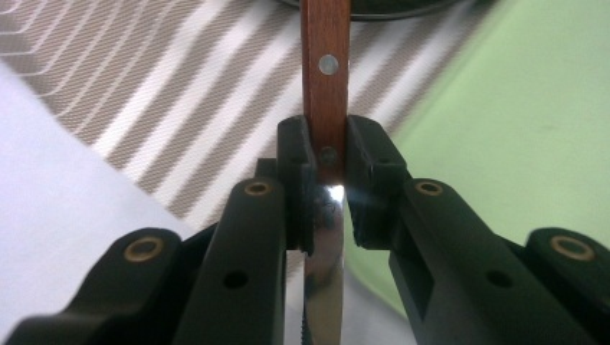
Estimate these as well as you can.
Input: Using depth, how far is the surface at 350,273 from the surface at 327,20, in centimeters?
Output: 12.9
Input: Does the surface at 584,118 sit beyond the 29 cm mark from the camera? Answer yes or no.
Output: No
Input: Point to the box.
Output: No box in view
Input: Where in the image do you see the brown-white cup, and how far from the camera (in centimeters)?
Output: Not in this picture
